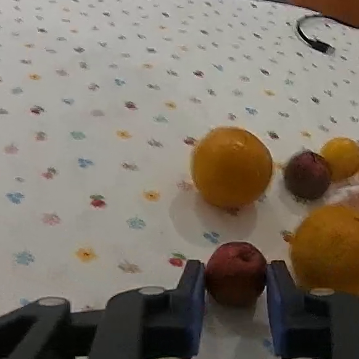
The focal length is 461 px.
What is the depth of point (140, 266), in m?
0.175
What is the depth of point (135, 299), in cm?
9.9
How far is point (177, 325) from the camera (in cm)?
9.7
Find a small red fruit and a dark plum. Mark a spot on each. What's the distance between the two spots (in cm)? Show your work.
Small red fruit: at (236, 272), depth ≈ 14.6 cm
Dark plum: at (306, 176), depth ≈ 23.2 cm
Offset across the image ≈ 4.5 cm
Depth offset = 23.2 − 14.6 = 8.6 cm
Straight-line distance = √(offset across the image² + depth offset²) = √(4.5² + 8.6²) = 9.7 cm
